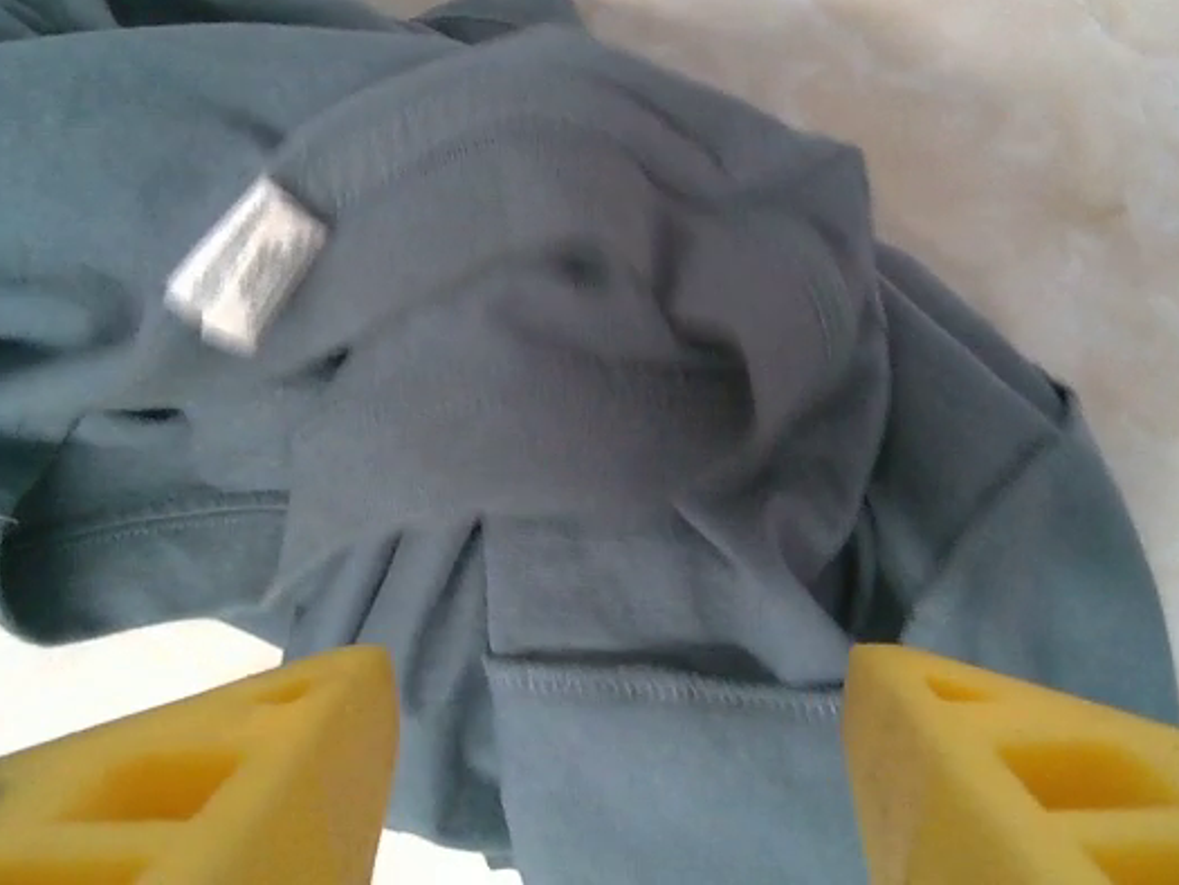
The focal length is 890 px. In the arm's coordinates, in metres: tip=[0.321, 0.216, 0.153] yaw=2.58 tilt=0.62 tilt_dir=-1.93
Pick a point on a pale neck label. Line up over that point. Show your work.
Pale neck label: at (245, 263)
Where the gripper would land: (673, 606)
Error right in the image ~ -0.075 m
Error up in the image ~ 0.061 m
Image right, in the arm's axes = (cos(yaw), sin(yaw)) = (cos(2.58), sin(2.58)) = (-0.846, 0.533)
Image up, in the arm's axes = (-sin(yaw), cos(yaw)) = (-0.533, -0.846)
Move = error right * image right + error up * image up = -0.075 * (-0.846, 0.533) + 0.061 * (-0.533, -0.846) = (0.031, -0.092) m
New position = tip + move = (0.321, 0.216) + (0.031, -0.092) = (0.352, 0.124) m
Distance to move = sqrt(0.031**2 + (-0.092)**2) = 0.097 m
Lined up to begin with (within 0.02 m)? 0.097 >= 0.02, so no
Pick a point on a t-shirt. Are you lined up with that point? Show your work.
T-shirt: at (571, 324)
Where the gripper would land: (673, 606)
Error right in the image ~ -0.018 m
Error up in the image ~ 0.051 m
Image right, in the arm's axes = (cos(yaw), sin(yaw)) = (cos(2.58), sin(2.58)) = (-0.846, 0.533)
Image up, in the arm's axes = (-sin(yaw), cos(yaw)) = (-0.533, -0.846)
Move = error right * image right + error up * image up = -0.018 * (-0.846, 0.533) + 0.051 * (-0.533, -0.846) = (-0.012, -0.053) m
New position = tip + move = (0.321, 0.216) + (-0.012, -0.053) = (0.309, 0.163) m
Distance to move = sqrt((-0.012)**2 + (-0.053)**2) = 0.054 m
Lined up (within 0.02 m)? 0.054 >= 0.02, so no
